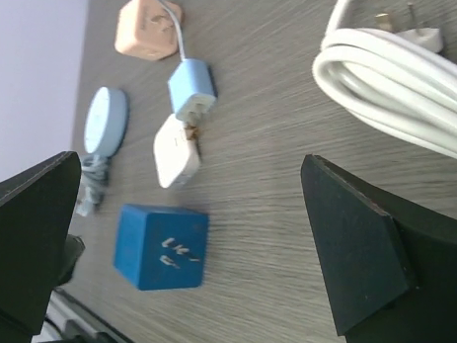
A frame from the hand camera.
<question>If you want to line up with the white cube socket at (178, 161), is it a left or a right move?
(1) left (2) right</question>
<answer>(1) left</answer>
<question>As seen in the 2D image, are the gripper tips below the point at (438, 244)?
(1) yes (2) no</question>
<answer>(2) no</answer>
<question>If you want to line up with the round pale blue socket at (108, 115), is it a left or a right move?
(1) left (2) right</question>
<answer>(1) left</answer>
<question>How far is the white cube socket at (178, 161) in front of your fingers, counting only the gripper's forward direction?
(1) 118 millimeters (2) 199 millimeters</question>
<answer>(1) 118 millimeters</answer>
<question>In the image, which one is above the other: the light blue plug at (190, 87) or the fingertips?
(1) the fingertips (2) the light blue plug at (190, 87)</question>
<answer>(2) the light blue plug at (190, 87)</answer>
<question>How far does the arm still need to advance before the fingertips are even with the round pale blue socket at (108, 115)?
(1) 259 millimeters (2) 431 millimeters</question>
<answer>(1) 259 millimeters</answer>
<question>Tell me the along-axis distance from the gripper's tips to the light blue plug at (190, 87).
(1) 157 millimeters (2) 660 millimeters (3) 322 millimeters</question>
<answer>(1) 157 millimeters</answer>
